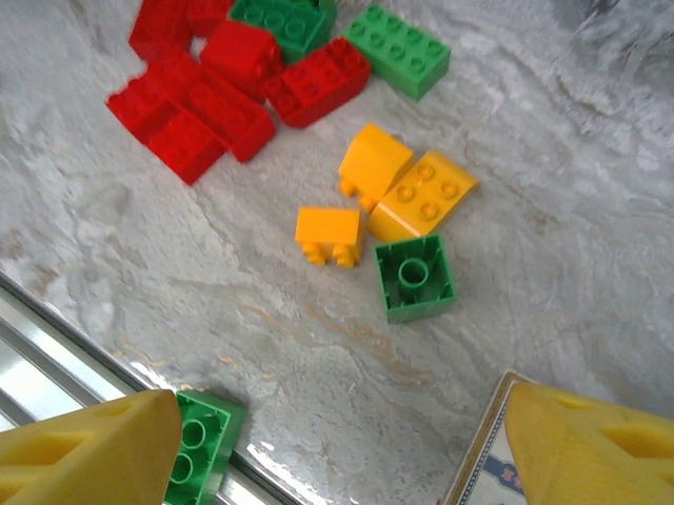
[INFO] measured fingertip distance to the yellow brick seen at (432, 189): 15.1 centimetres
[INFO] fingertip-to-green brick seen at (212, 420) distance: 13.2 centimetres
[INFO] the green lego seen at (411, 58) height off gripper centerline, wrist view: up 7.3 centimetres
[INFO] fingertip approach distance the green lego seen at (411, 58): 20.1 centimetres
